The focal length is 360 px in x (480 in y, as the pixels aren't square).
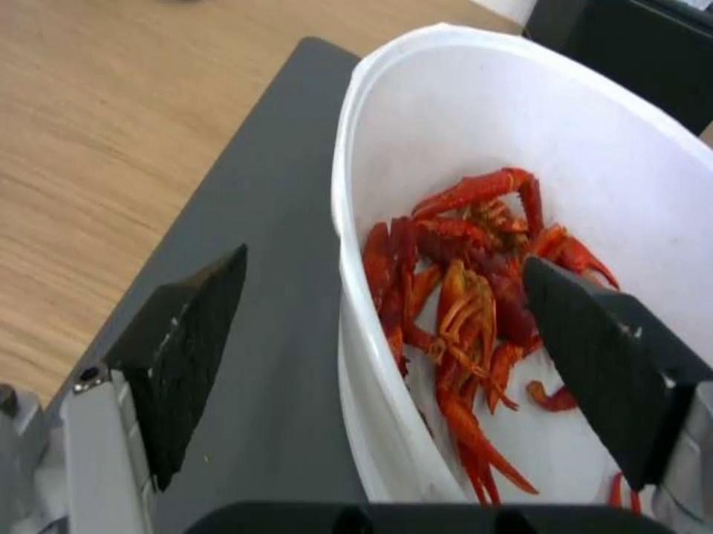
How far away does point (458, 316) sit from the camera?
16.7cm

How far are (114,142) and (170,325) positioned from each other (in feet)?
0.605

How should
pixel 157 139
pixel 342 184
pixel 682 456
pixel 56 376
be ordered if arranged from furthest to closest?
pixel 157 139 > pixel 56 376 > pixel 342 184 > pixel 682 456

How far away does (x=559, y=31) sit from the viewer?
40.5cm

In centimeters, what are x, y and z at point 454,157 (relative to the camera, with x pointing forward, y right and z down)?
(20.9, 5.7, -4.8)

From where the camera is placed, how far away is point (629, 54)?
385 millimetres

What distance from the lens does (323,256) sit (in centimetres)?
21.4

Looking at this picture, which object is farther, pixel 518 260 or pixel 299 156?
pixel 299 156

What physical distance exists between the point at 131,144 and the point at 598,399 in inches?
10.03

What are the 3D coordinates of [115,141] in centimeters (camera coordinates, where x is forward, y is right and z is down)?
(22.0, -14.8, -5.9)

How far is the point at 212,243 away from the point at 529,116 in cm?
18.5

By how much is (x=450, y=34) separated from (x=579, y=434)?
167 mm

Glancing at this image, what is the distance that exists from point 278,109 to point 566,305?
0.750 ft

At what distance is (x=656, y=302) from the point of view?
0.196 metres

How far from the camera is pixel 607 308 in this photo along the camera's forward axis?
9.2 cm

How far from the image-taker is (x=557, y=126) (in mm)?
203

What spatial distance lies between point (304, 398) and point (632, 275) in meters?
0.190

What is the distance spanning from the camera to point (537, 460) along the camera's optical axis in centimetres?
17.6

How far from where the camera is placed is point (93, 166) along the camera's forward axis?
8.14 inches

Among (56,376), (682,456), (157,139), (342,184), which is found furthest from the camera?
(157,139)

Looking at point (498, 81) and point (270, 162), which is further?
point (270, 162)

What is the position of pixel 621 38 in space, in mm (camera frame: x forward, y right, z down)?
(378, 281, -183)

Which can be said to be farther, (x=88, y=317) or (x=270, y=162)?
(x=270, y=162)
